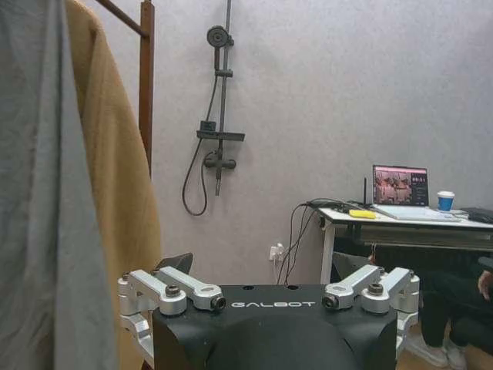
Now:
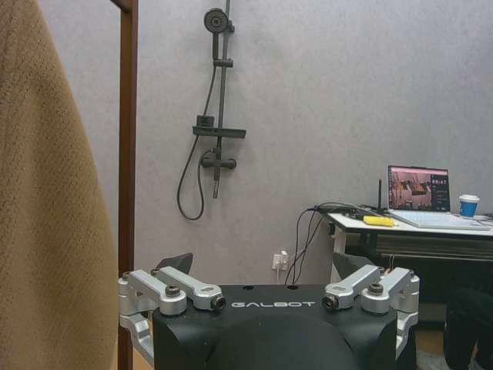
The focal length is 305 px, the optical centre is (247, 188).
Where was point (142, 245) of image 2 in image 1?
hidden
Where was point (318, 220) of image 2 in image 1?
[310, 214]
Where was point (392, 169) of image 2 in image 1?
[376, 169]
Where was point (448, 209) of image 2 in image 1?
[427, 204]
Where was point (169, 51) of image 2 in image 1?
[175, 62]
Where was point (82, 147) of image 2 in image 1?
[139, 153]
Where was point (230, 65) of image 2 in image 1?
[230, 75]
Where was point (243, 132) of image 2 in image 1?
[242, 135]
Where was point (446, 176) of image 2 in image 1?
[425, 175]
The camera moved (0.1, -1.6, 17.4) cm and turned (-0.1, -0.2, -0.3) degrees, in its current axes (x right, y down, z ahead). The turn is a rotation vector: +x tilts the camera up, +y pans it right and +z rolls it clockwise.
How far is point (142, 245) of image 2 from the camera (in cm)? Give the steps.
Match in image 1: hidden, so can't triangulate
Depth ≈ 173.4 cm
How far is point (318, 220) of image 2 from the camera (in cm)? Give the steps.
Match in image 1: (310, 214)
Lens distortion: small
Without the rotation = (310, 214) rotated by (0.1, 0.2, 0.3) degrees = (311, 214)
Disparity in x = 311 - 318 = -7 px, too small to triangulate
Depth ≈ 173.6 cm
